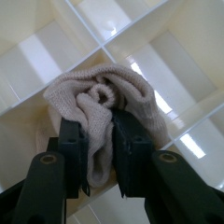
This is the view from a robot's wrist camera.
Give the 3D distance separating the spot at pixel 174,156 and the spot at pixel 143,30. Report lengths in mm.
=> 87 mm
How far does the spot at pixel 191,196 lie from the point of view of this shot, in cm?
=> 5.4 cm
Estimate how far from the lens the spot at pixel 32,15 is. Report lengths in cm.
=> 13.1 cm
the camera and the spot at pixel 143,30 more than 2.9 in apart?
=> yes
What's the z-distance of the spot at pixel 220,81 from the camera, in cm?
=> 14.8 cm
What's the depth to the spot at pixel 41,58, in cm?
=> 14.6 cm
